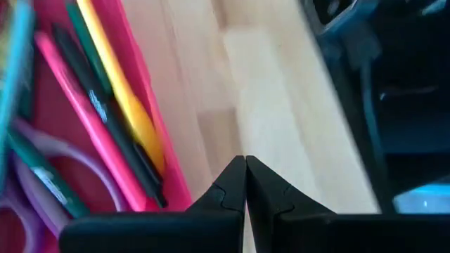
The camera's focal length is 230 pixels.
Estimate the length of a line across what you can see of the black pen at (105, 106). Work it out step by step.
True span: about 15.8 cm
Edges: (55, 24), (165, 204)
Span in the image = sqrt((165 - 55)^2 + (204 - 24)^2) = 211 px
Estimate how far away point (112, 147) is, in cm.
15.3
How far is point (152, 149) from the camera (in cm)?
16.2
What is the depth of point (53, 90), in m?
0.161
